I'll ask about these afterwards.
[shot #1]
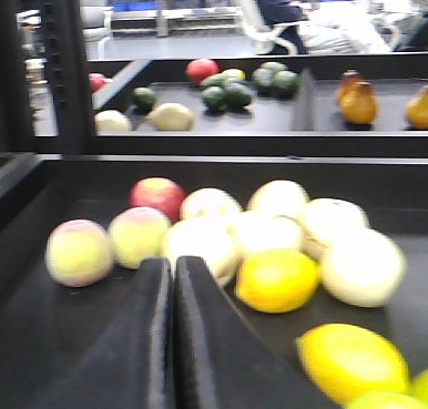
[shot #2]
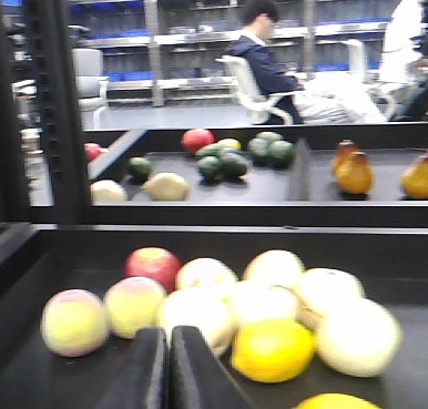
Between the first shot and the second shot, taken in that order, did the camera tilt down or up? Up
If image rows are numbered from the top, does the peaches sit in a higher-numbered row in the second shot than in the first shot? Yes
